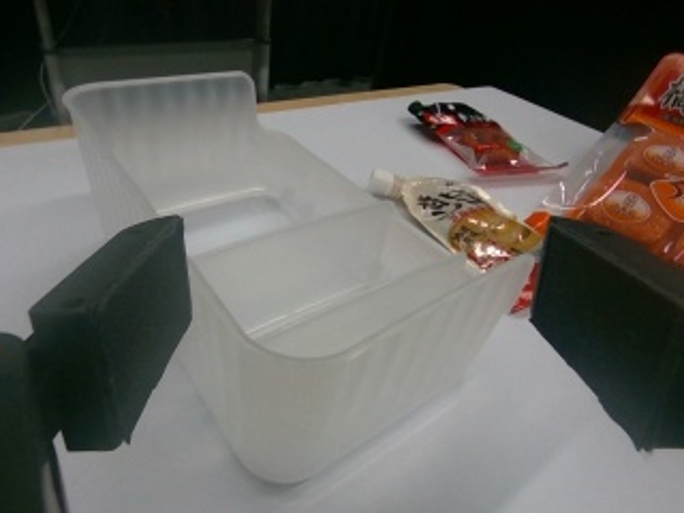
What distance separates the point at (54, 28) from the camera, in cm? About 157.1 cm from the camera.
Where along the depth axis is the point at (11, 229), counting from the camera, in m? The camera is 0.294 m from the point at (11, 229).
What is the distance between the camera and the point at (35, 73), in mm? It's 1783 mm away.
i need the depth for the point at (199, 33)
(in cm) The camera is 192.5 cm from the point at (199, 33).
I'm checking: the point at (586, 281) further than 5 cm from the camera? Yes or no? Yes
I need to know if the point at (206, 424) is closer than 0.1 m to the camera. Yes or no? No
